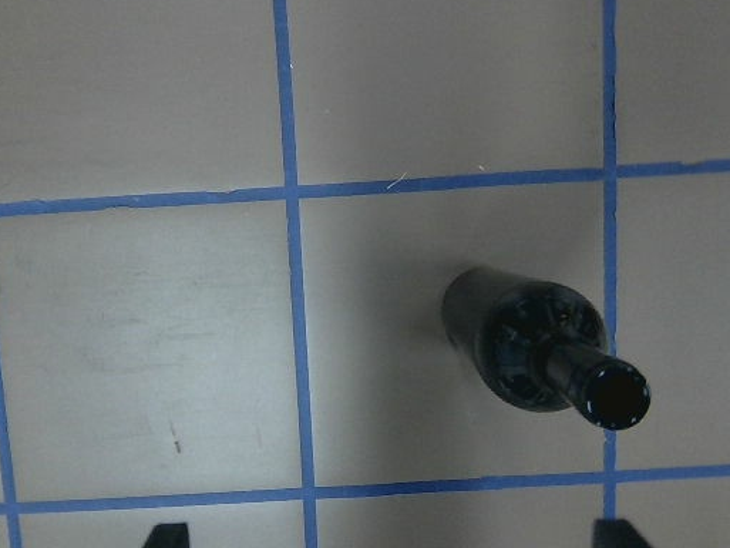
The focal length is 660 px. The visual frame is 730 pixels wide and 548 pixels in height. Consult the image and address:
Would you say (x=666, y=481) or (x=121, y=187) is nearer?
(x=121, y=187)

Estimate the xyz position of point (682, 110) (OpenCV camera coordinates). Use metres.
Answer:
(0.237, -0.122, 0.506)

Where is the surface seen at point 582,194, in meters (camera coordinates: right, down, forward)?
(0.165, -0.060, 0.509)

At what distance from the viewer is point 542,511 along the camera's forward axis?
53.0 centimetres

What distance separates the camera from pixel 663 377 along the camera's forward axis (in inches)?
20.62

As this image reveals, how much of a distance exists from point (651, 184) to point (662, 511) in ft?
0.858

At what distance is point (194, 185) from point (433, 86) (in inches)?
7.66

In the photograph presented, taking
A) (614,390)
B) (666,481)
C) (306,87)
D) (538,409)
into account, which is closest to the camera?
(614,390)

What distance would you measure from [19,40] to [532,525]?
547 millimetres

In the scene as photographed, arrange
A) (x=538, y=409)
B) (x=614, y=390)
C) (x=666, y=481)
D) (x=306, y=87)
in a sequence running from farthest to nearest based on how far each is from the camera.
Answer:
(x=666, y=481) > (x=306, y=87) > (x=538, y=409) > (x=614, y=390)

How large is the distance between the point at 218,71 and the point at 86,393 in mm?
270

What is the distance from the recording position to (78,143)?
19.38 inches

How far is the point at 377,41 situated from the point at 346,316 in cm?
20.7

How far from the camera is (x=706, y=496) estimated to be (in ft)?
1.751

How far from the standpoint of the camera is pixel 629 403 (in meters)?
0.264

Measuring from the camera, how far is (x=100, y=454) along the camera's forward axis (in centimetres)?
51.4

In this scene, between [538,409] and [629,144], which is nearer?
[538,409]

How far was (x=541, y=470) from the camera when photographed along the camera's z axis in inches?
20.75

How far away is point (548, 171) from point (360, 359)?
0.202 metres

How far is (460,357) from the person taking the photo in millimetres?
517

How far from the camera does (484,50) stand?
0.497 m

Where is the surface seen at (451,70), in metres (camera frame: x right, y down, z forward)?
(0.064, -0.151, 0.497)

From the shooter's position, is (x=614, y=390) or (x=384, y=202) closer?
(x=614, y=390)
